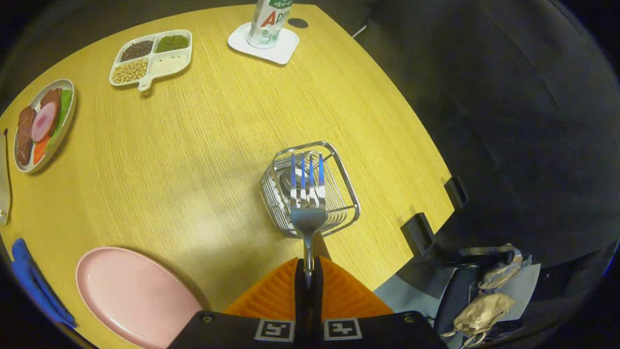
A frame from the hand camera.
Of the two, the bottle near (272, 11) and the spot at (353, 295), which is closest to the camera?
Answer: When the bottle near (272, 11) and the spot at (353, 295) are compared by distance to the camera, the closer is the spot at (353, 295).
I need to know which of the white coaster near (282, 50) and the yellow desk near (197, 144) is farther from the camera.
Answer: Comparing how far the white coaster near (282, 50) and the yellow desk near (197, 144) are from the camera, the farther is the white coaster.
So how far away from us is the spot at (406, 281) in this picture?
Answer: The estimated depth of the spot at (406, 281) from the camera is 88.1 centimeters.
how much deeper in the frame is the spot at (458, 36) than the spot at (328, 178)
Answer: The depth gap between the spot at (328, 178) and the farther spot at (458, 36) is 9.5 centimeters.
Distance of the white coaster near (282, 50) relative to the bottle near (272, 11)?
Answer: The distance of the bottle near (272, 11) from the white coaster near (282, 50) is about 11.5 centimeters.
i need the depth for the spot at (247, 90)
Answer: Relative to the camera, the spot at (247, 90) sits at a depth of 35.1 centimeters.
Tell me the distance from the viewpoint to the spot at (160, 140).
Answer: The image puts the spot at (160, 140) at a depth of 27.0 centimeters.
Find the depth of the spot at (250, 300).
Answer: The spot at (250, 300) lies at roughly 8.7 centimeters from the camera.
